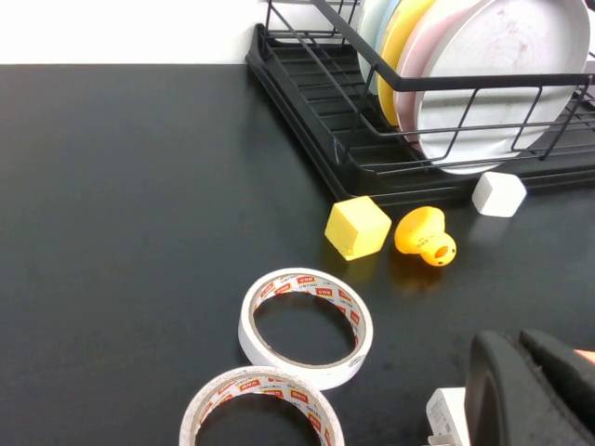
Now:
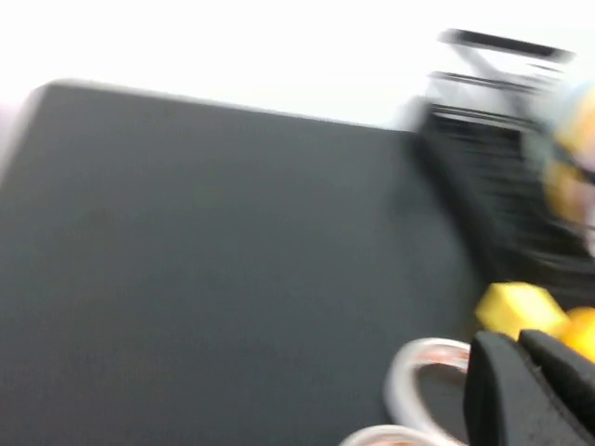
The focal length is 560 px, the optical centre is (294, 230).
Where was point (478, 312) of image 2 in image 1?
[327, 234]
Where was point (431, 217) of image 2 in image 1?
[275, 148]
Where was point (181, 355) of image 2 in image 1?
[18, 349]
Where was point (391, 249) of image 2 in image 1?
[237, 188]
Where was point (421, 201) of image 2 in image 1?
[263, 133]
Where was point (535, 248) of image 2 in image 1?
[375, 159]
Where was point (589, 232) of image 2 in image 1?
[420, 136]
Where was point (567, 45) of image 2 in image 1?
out of view
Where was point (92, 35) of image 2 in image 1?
out of view
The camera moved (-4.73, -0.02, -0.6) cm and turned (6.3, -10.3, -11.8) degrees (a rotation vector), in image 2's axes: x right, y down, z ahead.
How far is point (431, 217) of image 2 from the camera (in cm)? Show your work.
Match in image 1: (275, 148)
Lens distortion: small
With the camera's turn undone = (275, 148) rotated by (-6.3, 10.3, 11.8) degrees = (386, 217)
Disparity in x = 386 − 431 = -45 px
Pixels from centre = 386 − 294 = 92 px
Depth = (focal length × move right − pixels from centre × move ahead) / disparity = (560 × (-4.73) − 92 × (-0.6)) / (-45) = (-2648.8 − (-55.2)) / (-45) = -2593.6 / (-45) = 57.6 cm
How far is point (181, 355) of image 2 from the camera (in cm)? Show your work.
Match in image 1: (18, 349)
Lens distortion: small
With the camera's turn undone = (18, 349) rotated by (-6.3, 10.3, 11.8) degrees = (106, 357)
Disparity in x = 106 − 181 = -75 px
Pixels from centre = 106 − 294 = -188 px
Depth = (focal length × move right − pixels from centre × move ahead) / disparity = (560 × (-4.73) − (-188) × (-0.6)) / (-75) = (-2648.8 − 112.8) / (-75) = -2761.6 / (-75) = 36.8 cm
